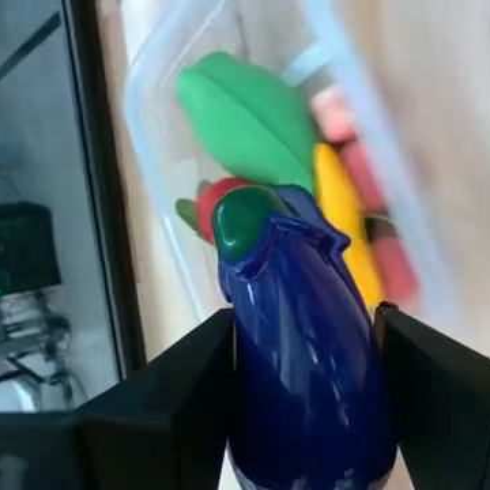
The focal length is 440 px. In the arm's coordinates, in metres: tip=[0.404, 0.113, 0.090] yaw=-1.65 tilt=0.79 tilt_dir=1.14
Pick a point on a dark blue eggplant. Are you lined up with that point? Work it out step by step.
Dark blue eggplant: at (297, 355)
Where the gripper would land if lowered vertically: (451, 277)
Offset right in the picture ≈ 0.017 m (as if seen from straight overhead; perspective puts the point's pixel left of the landing spot)
Offset up in the picture ≈ 0.002 m
Picture right, in the arm's axes = (cos(yaw), sin(yaw)) = (cos(-1.65), sin(-1.65)) = (-0.079, -0.997)
Picture up, in the arm's axes = (-sin(yaw), cos(yaw)) = (0.997, -0.079)
Move = offset right × picture right + offset up × picture up = 0.017 × (-0.079, -0.997) + 0.002 × (0.997, -0.079) = (0.001, -0.017) m
New position = tip + move = (0.404, 0.113) + (0.001, -0.017) = (0.405, 0.096) m
Distance to move = √(0.001² + (-0.017)²) = 0.017 m
Lined up (within 0.02 m)? 0.017 < 0.02, so yes
